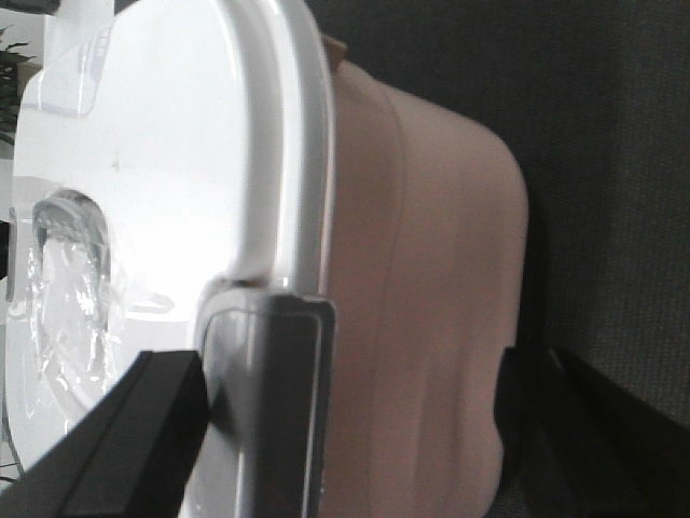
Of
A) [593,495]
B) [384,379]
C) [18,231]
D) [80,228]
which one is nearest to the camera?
[593,495]

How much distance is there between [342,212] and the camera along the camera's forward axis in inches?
5.79

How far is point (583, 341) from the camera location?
0.209m

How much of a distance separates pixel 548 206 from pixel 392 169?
0.291 feet

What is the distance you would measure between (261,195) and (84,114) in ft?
0.475

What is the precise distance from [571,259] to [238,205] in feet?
0.471

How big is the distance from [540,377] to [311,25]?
102 millimetres

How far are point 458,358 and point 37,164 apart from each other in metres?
0.256

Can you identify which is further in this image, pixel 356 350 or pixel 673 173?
pixel 673 173

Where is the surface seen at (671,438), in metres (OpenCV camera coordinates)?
(0.048, 0.029, 0.078)

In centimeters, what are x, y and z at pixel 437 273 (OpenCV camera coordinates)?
(3.3, 1.2, 18.7)

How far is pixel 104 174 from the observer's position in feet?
0.717

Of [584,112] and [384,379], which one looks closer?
[384,379]

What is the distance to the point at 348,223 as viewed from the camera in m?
0.151

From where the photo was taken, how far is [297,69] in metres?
0.132

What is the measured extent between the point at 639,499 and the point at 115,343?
0.596ft

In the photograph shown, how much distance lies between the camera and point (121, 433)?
79mm

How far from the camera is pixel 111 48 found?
0.693 ft

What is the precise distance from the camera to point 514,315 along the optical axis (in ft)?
0.743

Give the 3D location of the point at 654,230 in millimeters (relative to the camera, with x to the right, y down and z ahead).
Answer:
(113, -3, 194)

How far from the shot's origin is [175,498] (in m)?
0.086

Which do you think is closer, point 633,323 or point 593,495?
point 593,495

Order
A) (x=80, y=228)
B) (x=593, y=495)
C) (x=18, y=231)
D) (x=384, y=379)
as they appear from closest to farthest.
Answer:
(x=593, y=495)
(x=384, y=379)
(x=80, y=228)
(x=18, y=231)
